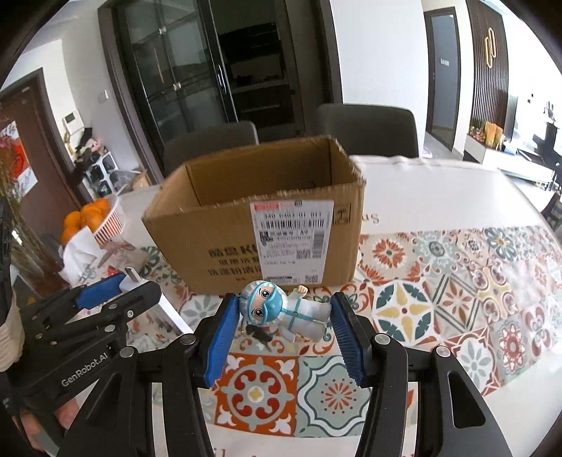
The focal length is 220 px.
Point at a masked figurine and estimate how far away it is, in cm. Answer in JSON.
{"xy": [264, 303], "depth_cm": 10.4}
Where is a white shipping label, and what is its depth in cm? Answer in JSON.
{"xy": [291, 230], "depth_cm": 21.0}
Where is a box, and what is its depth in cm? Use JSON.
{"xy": [203, 216], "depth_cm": 19.6}
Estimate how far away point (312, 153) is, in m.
0.295
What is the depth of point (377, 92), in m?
1.008
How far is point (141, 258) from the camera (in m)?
0.354
